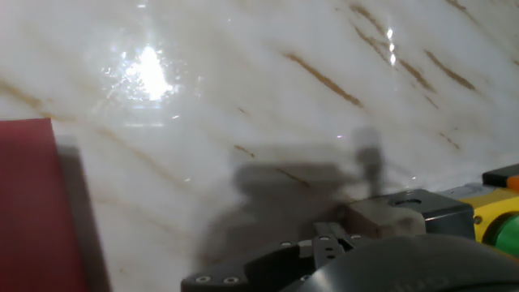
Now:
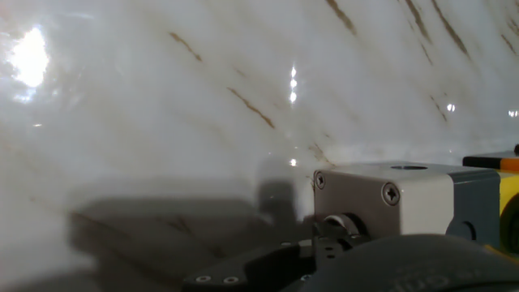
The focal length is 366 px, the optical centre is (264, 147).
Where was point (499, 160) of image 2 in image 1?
[506, 178]
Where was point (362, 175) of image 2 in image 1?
[362, 220]
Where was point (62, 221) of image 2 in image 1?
[196, 259]
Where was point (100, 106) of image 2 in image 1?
[205, 197]
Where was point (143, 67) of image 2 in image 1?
[223, 170]
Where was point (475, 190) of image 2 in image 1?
[445, 224]
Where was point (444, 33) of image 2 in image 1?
[448, 80]
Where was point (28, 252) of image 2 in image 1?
[183, 277]
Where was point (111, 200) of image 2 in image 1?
[218, 246]
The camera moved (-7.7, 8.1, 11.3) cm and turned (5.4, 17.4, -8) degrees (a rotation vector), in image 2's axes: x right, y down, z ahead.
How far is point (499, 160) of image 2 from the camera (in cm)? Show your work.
Same point in image 1: (506, 178)
Lens distortion: small
Without the rotation = (506, 178) rotated by (-5.4, -17.4, 8) degrees = (364, 229)
Disparity in x = 364 - 499 = -135 px
Pixels from centre = 364 - 264 = 100 px
Depth = (focal length * move right - pixels from centre * move ahead) / disparity = (366 * (-7.7) - 100 * 11.3) / (-135) = (-2818.2 - 1130) / (-135) = -3948.2 / (-135) = 29.2 cm
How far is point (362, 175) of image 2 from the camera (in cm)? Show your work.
Same point in image 1: (362, 220)
Lens distortion: small
Without the rotation = (362, 220) rotated by (-5.4, -17.4, 8) degrees = (236, 259)
Disparity in x = 236 - 362 = -126 px
Pixels from centre = 236 - 264 = -28 px
Depth = (focal length * move right - pixels from centre * move ahead) / disparity = (366 * (-7.7) - (-28) * 11.3) / (-126) = (-2818.2 - (-316.4)) / (-126) = -2501.8 / (-126) = 19.9 cm
